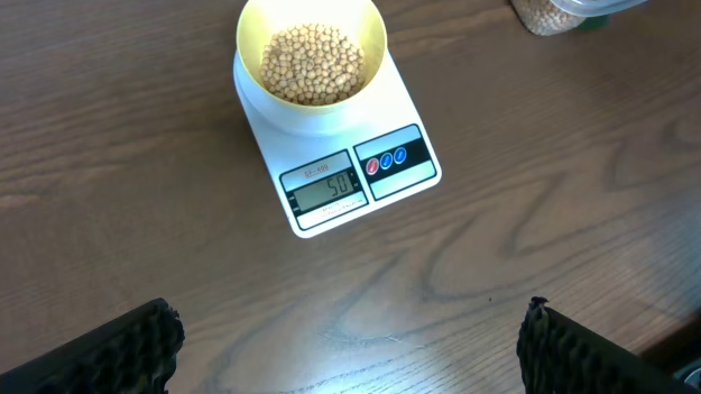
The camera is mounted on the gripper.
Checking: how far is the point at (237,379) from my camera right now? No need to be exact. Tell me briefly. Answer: The z-distance from the camera to the point at (237,379) is 31 cm.
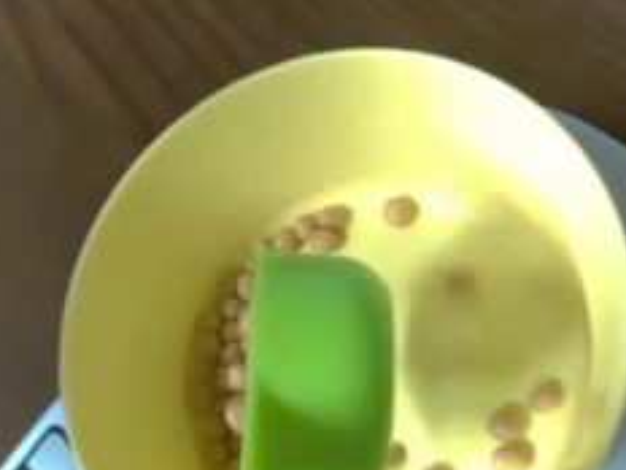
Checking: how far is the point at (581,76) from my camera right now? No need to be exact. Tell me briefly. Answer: The z-distance from the camera to the point at (581,76) is 27 cm.
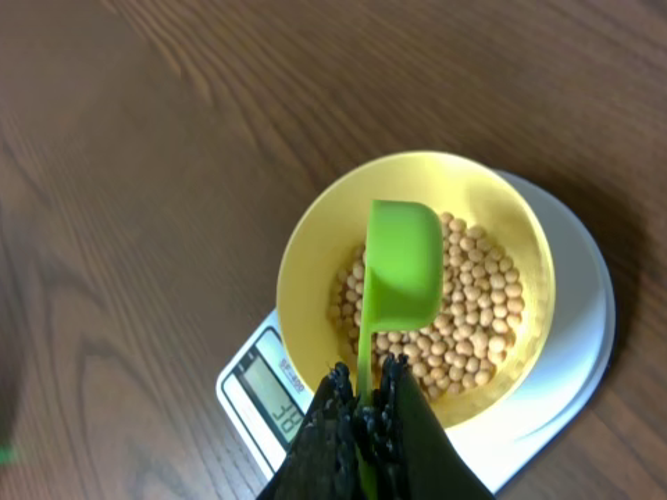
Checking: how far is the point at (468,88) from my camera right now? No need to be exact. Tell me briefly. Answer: The z-distance from the camera to the point at (468,88) is 29 cm.
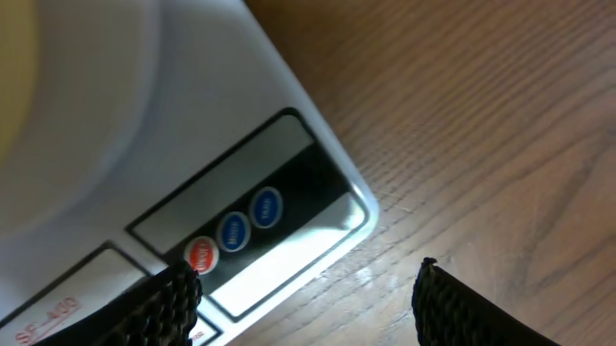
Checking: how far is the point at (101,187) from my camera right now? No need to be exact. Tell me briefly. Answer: The z-distance from the camera to the point at (101,187) is 9 cm.
